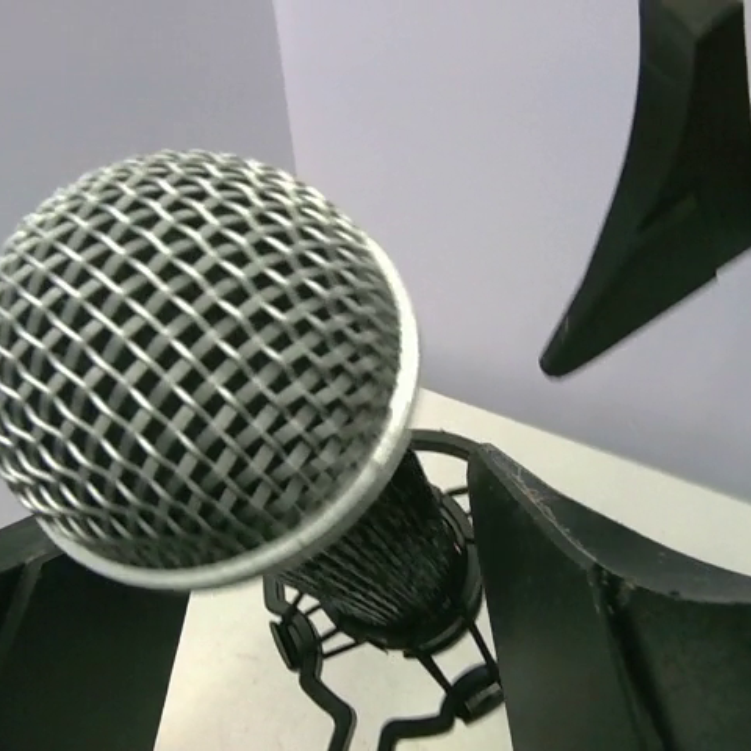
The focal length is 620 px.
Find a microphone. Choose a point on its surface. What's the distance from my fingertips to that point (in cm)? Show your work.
Where the fingertips would meet: pixel (337, 453), depth ≈ 14.9 cm
Microphone: pixel (193, 348), depth ≈ 6.9 cm
Ahead = object depth - fingertip depth = 6.9 - 14.9 = -8.0 cm
Right of the fingertips ≈ -1.4 cm
Down from the fingertips ≈ -2.1 cm
Distance = √(ahead² + right² + down²) = √((-8.0)² + (-1.4)² + (-2.1)²) = 8.4 cm
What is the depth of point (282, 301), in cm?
7.2
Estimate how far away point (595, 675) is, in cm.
6.8
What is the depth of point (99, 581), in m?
0.09
